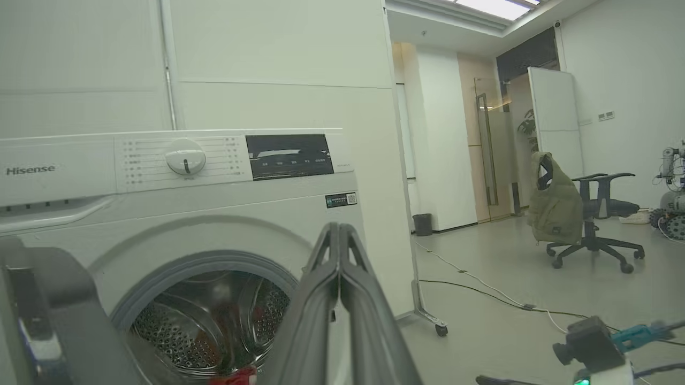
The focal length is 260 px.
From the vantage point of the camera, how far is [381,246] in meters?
1.210

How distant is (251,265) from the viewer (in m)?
0.424

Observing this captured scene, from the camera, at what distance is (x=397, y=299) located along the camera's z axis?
1.282 metres

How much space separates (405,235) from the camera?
4.149ft

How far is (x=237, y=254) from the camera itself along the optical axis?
413 millimetres

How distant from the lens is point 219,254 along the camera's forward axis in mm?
404

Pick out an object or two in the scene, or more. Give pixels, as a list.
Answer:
- washing machine (214, 213)

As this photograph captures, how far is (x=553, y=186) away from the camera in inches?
65.23

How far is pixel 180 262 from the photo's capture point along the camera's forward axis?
387 mm
